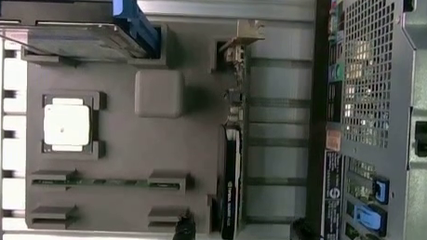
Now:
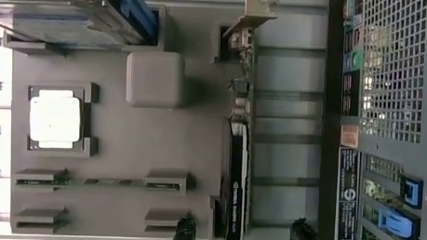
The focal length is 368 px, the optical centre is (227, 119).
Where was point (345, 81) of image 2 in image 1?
[330, 90]
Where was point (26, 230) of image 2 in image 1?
[41, 225]
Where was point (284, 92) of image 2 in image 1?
[275, 99]
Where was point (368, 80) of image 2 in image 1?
[350, 90]
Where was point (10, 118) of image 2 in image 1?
[25, 124]
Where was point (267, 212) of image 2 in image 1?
[259, 209]
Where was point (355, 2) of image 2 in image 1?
[339, 19]
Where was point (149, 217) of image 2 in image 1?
[152, 214]
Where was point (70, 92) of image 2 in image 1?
[80, 100]
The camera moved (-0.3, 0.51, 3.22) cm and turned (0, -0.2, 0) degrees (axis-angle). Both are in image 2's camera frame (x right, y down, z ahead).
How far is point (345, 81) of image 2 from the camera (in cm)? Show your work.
Same point in image 1: (330, 90)
Lens distortion: small
Corrected for the turn = (330, 90) rotated by (0, 0.2, 0) degrees = (331, 90)
Disparity in x = 331 - 345 = -14 px
Pixels from centre = 331 - 227 = 104 px
Depth = (focal length · move right - pixels from centre · move ahead) / disparity = (368 · (-0.3) - 104 · 3.22) / (-14) = (-110.4 - 334.88) / (-14) = -445.28 / (-14) = 31.8 cm
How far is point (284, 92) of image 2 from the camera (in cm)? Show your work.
Same point in image 1: (275, 99)
Lens distortion: small
Corrected for the turn = (275, 99) rotated by (0, 0.2, 0) degrees = (276, 99)
Disparity in x = 276 - 284 = -8 px, too small to triangulate
Depth ≈ 33.8 cm
